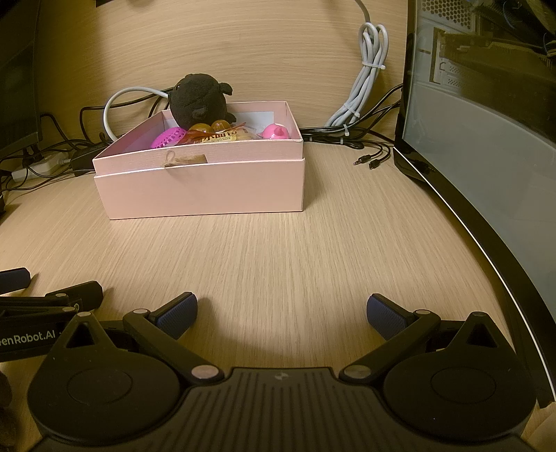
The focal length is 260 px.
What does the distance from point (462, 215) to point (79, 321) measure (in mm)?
255

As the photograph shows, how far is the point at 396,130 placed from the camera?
0.31m

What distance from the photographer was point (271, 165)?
0.658ft

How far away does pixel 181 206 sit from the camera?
8.68 inches

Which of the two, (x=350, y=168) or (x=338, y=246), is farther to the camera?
(x=350, y=168)

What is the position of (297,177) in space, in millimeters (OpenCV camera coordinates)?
(16, -51, 208)

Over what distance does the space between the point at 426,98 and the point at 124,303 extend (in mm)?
342

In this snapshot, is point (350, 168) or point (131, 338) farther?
point (350, 168)

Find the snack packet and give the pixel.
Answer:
(222,136)

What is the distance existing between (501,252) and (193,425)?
0.655ft

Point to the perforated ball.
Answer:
[169,136]

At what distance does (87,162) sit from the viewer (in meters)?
0.33

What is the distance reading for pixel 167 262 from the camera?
0.18 m

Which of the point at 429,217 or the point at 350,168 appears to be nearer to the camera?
the point at 429,217

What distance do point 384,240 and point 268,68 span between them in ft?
0.98

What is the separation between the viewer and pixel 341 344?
13.3cm

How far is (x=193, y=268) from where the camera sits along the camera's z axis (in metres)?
0.18

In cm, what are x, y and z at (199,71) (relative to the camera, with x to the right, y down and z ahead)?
(-11.9, -25.5, 32.8)

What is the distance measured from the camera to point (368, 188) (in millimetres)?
265

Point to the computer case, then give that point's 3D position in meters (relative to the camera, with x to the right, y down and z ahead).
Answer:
[487, 122], at (0.164, -0.093, 0.142)

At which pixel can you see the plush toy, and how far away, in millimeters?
[200, 101], 260 millimeters
